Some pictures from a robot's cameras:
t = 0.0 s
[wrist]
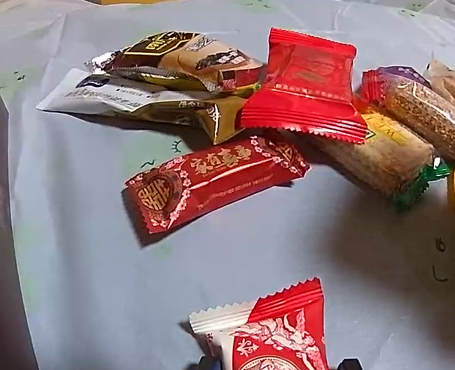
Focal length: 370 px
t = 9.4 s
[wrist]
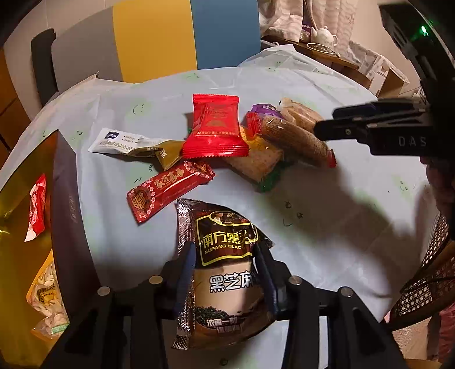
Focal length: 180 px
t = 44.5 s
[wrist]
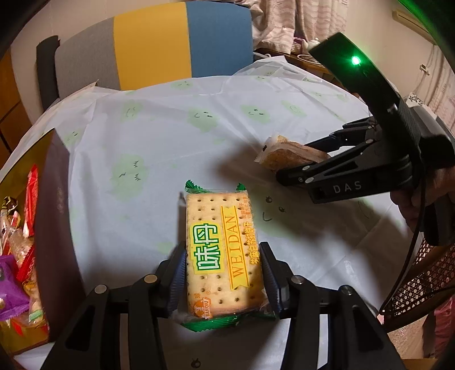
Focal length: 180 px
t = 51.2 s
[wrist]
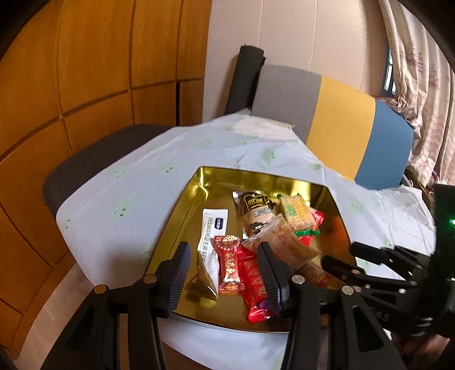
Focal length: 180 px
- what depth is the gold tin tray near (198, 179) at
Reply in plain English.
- The gold tin tray near (198, 179) sits about 35.1 centimetres away.
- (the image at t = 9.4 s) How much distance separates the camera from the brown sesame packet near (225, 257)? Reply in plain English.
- Roughly 10.5 centimetres from the viewpoint.
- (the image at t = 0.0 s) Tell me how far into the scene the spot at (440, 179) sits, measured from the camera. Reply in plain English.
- Maybe 19.0 centimetres.
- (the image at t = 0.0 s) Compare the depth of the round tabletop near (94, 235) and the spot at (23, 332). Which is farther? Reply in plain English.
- The round tabletop near (94, 235) is further.
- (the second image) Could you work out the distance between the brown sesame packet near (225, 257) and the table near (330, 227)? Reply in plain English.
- 11.2 centimetres or so.
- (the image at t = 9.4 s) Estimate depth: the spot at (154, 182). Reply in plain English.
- Maybe 14.9 centimetres.
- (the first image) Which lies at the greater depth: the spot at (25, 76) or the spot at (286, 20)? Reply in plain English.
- The spot at (286, 20).
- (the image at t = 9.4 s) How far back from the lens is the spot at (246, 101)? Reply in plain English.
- The spot at (246, 101) sits about 27.7 centimetres away.
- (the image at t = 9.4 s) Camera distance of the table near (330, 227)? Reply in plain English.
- 15.1 centimetres.
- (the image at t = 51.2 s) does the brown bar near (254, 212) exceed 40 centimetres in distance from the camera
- No
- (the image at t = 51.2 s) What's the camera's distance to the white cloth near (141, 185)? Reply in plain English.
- Looks like 36.4 centimetres.
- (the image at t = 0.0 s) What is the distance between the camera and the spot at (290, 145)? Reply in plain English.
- Approximately 18.3 centimetres.
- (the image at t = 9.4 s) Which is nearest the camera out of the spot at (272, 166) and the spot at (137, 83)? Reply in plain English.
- Closer: the spot at (272, 166)
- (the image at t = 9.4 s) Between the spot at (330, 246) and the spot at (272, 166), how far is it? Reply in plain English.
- Approximately 9.7 centimetres.
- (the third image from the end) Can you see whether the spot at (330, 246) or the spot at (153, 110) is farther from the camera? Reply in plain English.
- The spot at (153, 110) is the farther one.
